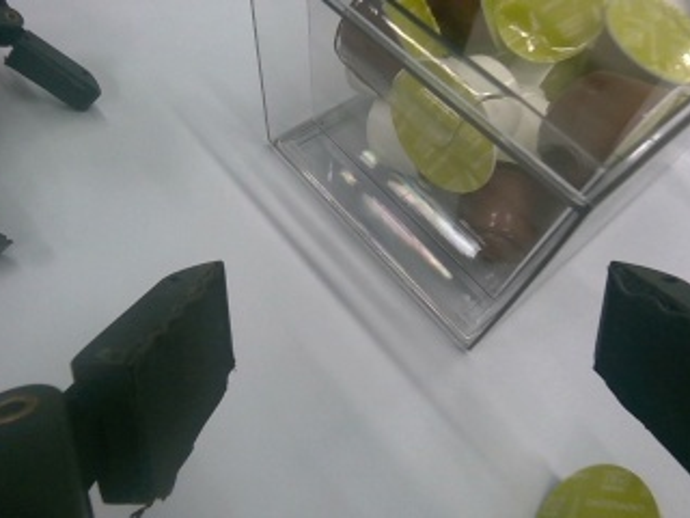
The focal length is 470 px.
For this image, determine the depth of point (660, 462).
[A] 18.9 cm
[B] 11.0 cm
A
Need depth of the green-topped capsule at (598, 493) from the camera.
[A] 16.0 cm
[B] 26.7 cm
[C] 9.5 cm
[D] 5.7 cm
A
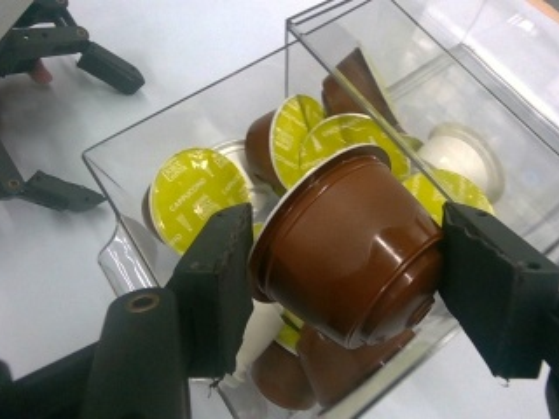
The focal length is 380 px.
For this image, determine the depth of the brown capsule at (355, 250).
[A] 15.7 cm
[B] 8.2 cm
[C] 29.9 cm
B
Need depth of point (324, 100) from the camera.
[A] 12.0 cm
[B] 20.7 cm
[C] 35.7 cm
B
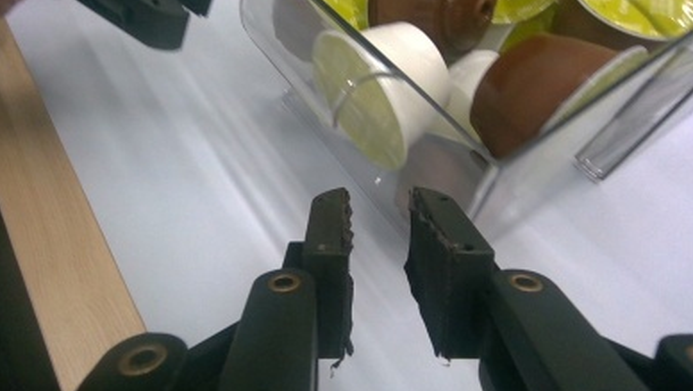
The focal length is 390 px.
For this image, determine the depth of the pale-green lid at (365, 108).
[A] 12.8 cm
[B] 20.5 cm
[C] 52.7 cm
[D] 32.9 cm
A
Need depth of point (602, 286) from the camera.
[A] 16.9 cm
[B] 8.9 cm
A
